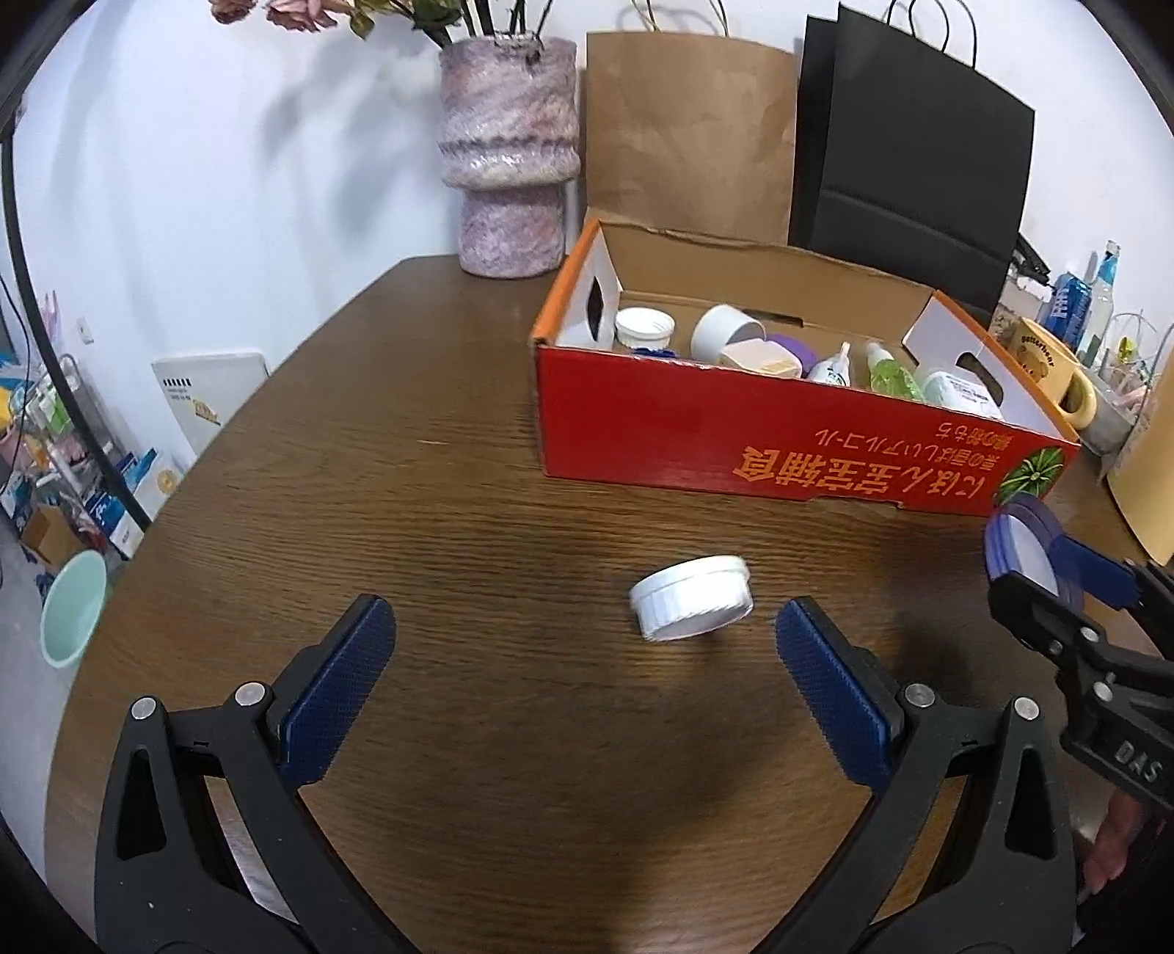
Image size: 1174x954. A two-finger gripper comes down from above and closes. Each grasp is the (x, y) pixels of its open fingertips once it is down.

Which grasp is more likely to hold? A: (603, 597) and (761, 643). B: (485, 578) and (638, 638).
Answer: A

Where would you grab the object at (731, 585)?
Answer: [[566, 636], [786, 603]]

